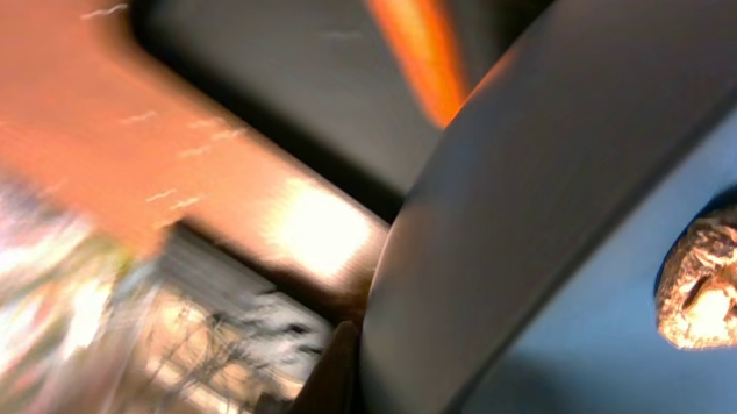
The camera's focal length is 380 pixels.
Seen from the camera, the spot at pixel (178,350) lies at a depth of 38 centimeters.
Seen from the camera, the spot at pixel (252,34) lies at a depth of 28 centimeters.
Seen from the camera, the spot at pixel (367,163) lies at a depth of 30 centimeters.
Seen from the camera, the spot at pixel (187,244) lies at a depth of 34 centimeters.
